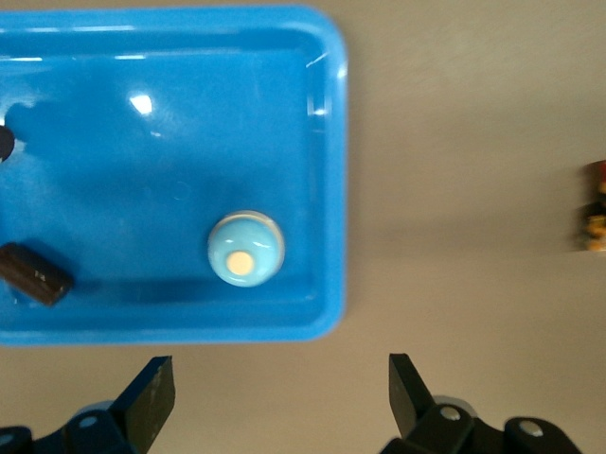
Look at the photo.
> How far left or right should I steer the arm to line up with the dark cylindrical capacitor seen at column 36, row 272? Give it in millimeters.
To be in line with the dark cylindrical capacitor seen at column 36, row 272, the fingertips should slide 217 mm to the left.
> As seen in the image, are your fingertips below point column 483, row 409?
No.
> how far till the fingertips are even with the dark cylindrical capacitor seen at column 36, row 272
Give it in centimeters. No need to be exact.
For the fingertips to be even with the dark cylindrical capacitor seen at column 36, row 272, the arm must advance 15 cm.
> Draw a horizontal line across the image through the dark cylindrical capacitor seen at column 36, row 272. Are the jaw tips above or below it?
The jaw tips appear below the dark cylindrical capacitor seen at column 36, row 272 in the image.
